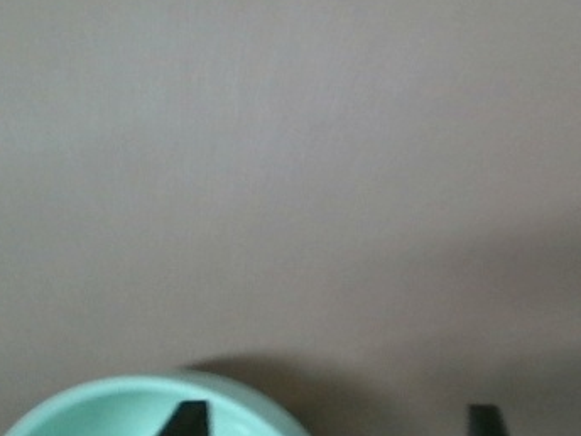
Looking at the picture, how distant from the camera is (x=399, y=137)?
250mm

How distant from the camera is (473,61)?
0.789ft

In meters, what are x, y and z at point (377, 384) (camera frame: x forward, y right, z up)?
(0.260, 0.035, -0.066)

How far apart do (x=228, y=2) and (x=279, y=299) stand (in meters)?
0.121

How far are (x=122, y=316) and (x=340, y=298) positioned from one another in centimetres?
9.3

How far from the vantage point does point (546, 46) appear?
0.764 feet

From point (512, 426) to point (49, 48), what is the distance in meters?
0.242

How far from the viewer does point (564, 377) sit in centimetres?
24.1

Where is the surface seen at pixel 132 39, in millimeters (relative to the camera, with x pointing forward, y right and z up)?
(275, -63, 73)

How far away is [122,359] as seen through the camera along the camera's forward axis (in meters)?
0.287

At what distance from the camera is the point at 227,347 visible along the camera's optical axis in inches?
10.84

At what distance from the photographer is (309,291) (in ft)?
0.867

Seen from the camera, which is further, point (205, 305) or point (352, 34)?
point (205, 305)

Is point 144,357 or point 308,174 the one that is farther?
point 144,357

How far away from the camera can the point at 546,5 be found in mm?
232

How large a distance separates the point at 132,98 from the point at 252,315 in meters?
0.101

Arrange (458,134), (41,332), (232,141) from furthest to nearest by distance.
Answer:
(41,332)
(232,141)
(458,134)

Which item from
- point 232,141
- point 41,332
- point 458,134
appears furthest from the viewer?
point 41,332

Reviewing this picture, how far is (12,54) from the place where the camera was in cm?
28.9

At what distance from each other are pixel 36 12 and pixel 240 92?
0.094 m

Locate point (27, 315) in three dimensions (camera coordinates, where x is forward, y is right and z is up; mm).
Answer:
(297, -110, -41)

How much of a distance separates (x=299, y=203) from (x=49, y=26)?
128 millimetres
